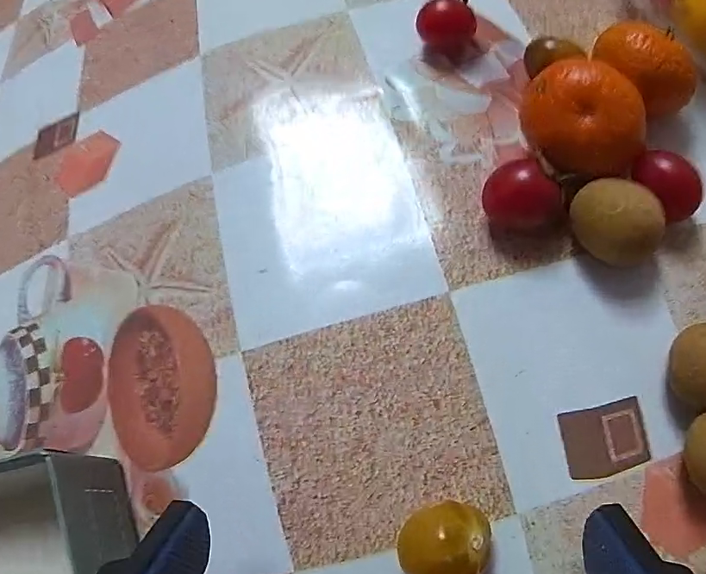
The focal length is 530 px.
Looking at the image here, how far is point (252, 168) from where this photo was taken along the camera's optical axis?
17.7 centimetres

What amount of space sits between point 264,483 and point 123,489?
0.153ft

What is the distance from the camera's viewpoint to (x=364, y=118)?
6.99 inches

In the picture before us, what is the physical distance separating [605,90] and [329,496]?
0.449 feet

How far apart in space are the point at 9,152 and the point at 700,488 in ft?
0.987

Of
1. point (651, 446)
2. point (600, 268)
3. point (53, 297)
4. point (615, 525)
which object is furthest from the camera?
point (53, 297)

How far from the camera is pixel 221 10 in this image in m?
0.214

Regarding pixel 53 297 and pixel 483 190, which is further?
pixel 53 297

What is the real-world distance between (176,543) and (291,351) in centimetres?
7.2

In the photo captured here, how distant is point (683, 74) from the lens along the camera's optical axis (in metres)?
0.138

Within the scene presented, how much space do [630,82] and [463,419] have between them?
4.38 inches

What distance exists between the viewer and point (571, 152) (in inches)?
5.39

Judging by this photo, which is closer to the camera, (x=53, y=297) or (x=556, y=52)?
(x=556, y=52)

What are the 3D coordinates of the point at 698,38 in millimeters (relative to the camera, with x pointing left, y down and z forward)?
(-115, -92, 141)

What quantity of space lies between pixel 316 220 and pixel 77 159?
115 millimetres

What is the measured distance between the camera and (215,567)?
0.441ft

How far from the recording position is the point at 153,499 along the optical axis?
14.4cm

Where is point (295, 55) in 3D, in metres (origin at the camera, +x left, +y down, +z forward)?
(0.023, -0.091, 0.194)

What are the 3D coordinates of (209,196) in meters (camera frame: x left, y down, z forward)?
(0.049, -0.032, 0.176)

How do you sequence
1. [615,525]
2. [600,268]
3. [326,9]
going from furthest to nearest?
[326,9] > [600,268] > [615,525]

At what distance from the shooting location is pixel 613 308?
5.57 inches

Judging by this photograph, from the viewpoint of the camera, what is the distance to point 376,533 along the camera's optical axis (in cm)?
13.1

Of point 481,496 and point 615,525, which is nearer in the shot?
point 615,525
